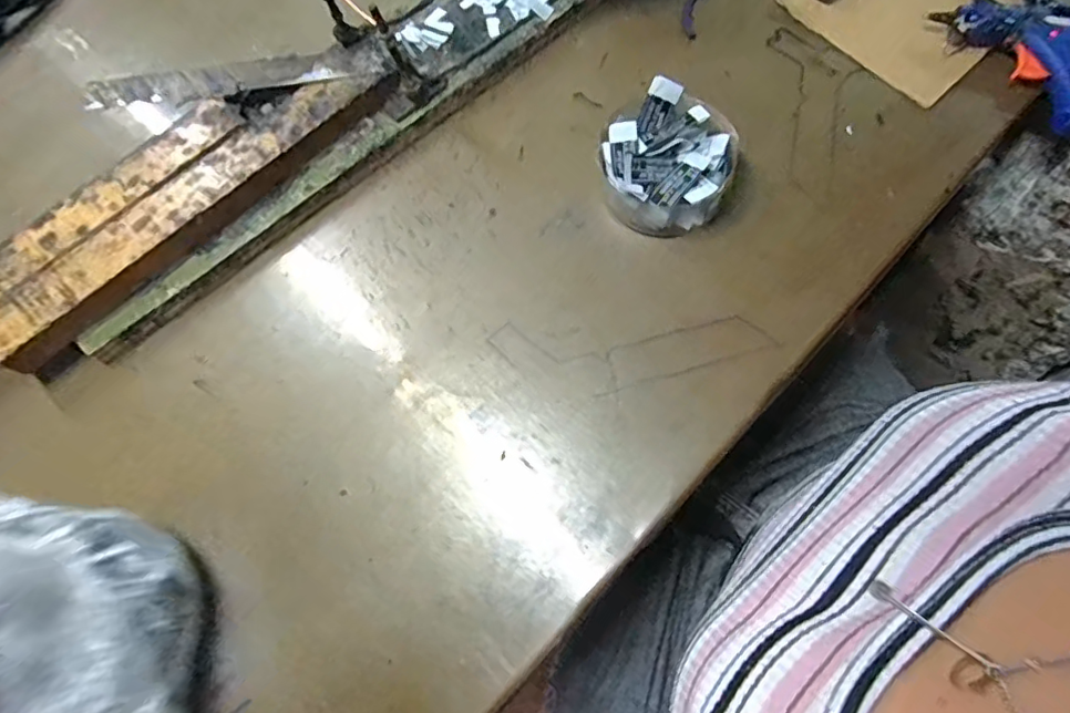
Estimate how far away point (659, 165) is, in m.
0.42
